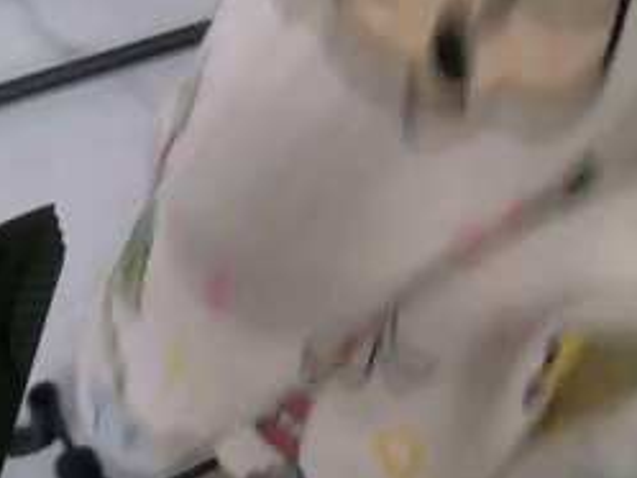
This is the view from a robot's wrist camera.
the spot at pixel 126,93 z-depth - 78 centimetres
the spot at pixel 44,195 z distance from camera - 74 centimetres
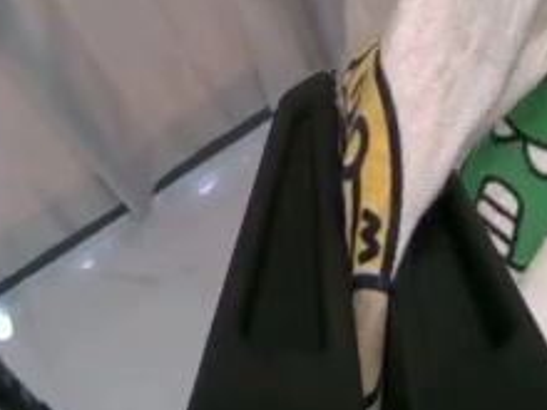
the spot at pixel 205,167 z-depth - 176 centimetres
the spot at pixel 326,31 z distance from camera - 168 centimetres
